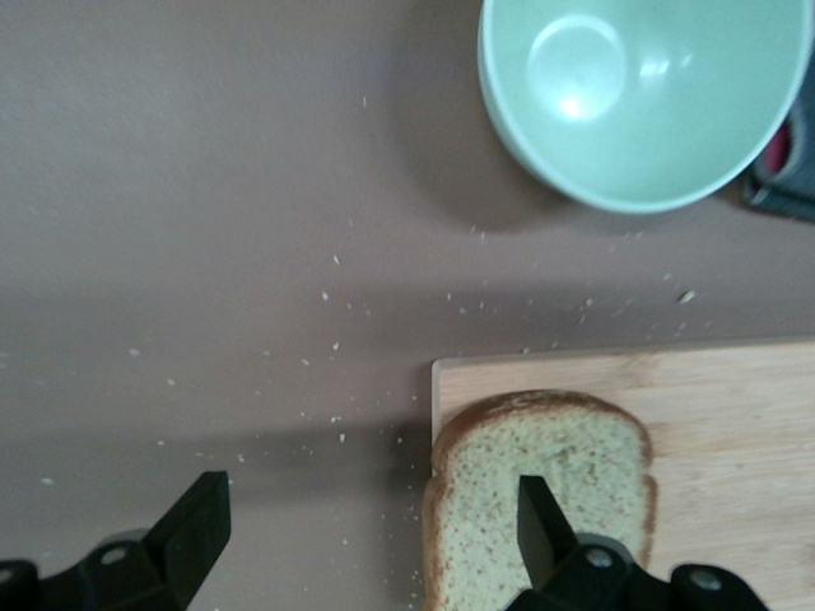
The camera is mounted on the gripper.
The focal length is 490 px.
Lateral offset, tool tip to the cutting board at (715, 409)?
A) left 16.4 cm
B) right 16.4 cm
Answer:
B) right 16.4 cm
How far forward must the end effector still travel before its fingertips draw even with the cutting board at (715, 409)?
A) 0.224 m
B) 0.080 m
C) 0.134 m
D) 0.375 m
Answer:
B) 0.080 m
